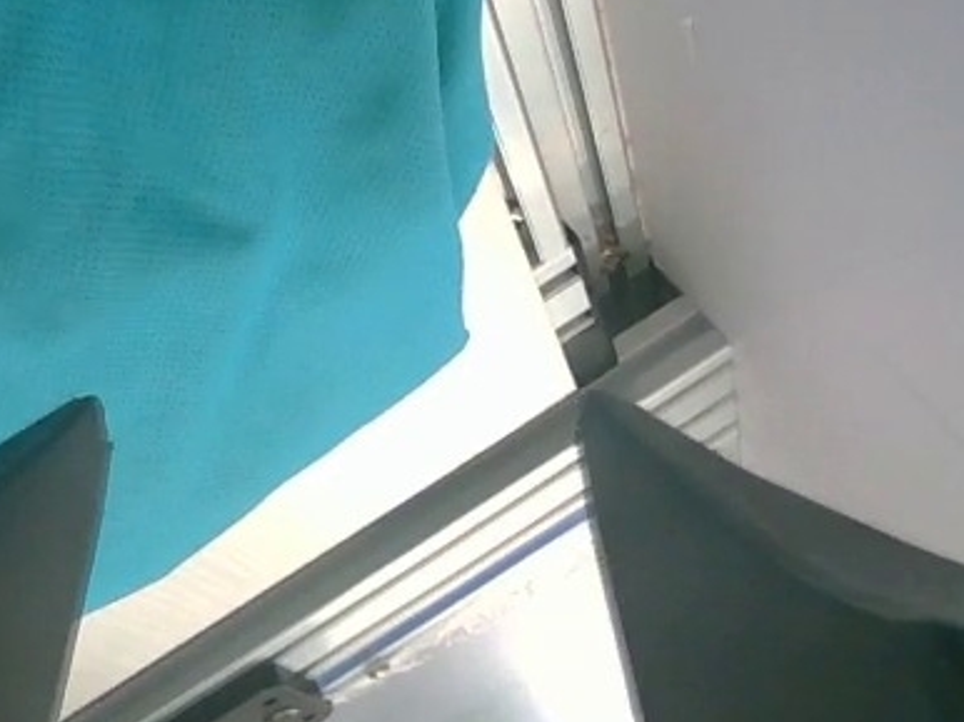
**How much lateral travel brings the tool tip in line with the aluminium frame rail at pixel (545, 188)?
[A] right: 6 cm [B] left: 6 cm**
[A]

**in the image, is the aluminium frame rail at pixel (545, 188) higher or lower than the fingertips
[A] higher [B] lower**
[A]

